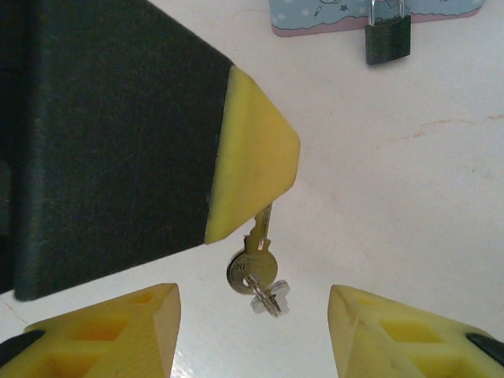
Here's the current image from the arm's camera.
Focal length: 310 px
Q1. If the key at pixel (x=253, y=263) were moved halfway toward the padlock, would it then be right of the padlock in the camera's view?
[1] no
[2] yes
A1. [1]

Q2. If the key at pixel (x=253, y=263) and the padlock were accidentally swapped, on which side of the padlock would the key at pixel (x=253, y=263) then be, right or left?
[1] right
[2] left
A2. [1]

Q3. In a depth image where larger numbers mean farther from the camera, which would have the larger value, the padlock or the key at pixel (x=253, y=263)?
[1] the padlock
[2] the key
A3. [1]

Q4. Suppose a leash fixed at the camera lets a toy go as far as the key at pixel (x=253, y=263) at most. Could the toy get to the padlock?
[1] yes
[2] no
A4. [2]

